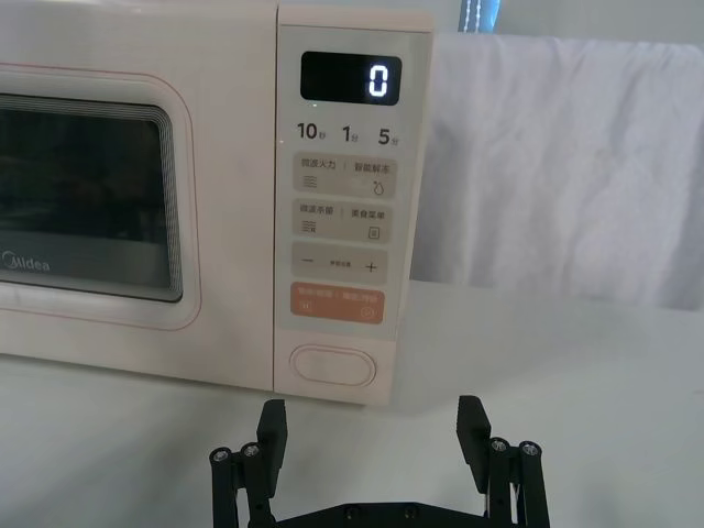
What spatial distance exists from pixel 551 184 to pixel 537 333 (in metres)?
0.230

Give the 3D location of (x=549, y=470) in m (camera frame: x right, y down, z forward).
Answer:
(0.126, 0.129, 0.273)

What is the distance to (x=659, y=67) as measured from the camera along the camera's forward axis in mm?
513

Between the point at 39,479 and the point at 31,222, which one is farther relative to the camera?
the point at 31,222

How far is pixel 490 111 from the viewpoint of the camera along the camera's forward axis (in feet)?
1.808

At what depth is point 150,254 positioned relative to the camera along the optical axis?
0.283 m

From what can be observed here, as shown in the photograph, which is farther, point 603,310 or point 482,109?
point 482,109

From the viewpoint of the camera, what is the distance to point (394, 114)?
0.229 meters

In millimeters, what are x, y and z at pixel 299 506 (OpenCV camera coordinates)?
(-28, 131, 235)

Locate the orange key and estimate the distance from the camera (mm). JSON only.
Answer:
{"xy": [338, 303], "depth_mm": 270}

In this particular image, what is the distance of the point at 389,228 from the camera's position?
0.250m

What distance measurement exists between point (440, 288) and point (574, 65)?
318 millimetres

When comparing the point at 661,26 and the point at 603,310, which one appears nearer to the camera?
the point at 603,310

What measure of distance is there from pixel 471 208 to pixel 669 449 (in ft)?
1.195

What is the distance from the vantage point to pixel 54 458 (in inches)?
9.90

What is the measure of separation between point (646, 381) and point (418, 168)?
0.300 meters

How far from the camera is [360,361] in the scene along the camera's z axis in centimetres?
28.4

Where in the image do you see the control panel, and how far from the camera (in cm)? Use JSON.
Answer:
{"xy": [342, 197], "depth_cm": 24.7}

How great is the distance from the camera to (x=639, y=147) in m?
0.539
